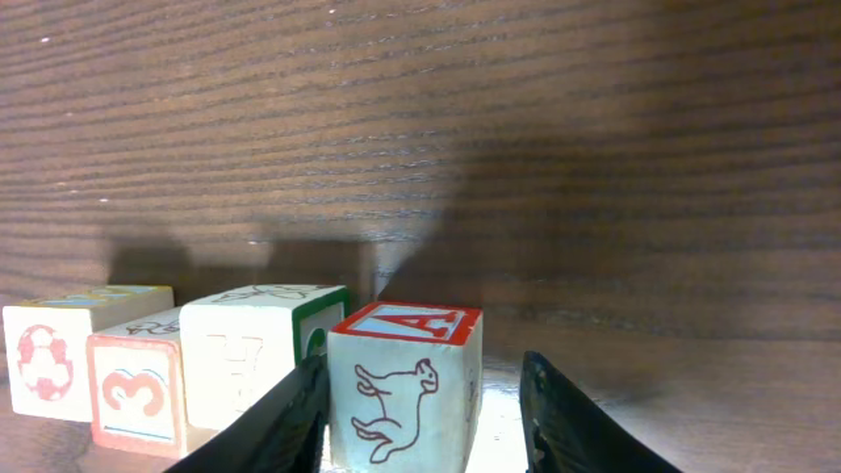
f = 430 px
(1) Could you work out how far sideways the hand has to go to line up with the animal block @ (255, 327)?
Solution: 35 millimeters to the left
